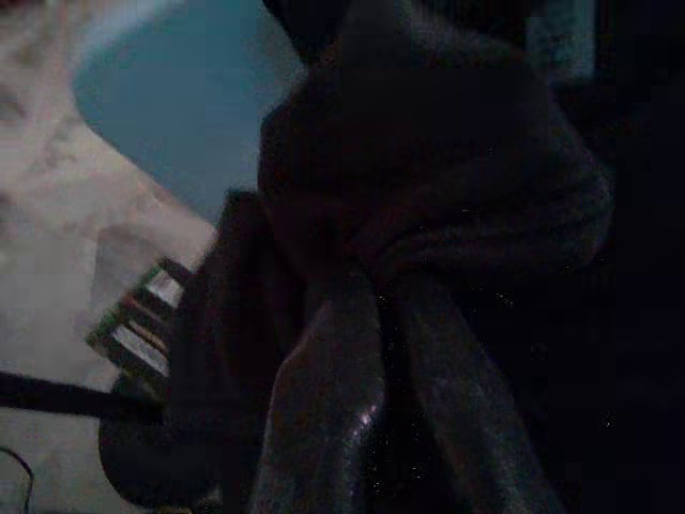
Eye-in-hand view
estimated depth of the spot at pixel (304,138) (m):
0.092
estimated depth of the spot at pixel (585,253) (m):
0.079
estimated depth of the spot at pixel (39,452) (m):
0.821
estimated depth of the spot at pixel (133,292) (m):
0.753
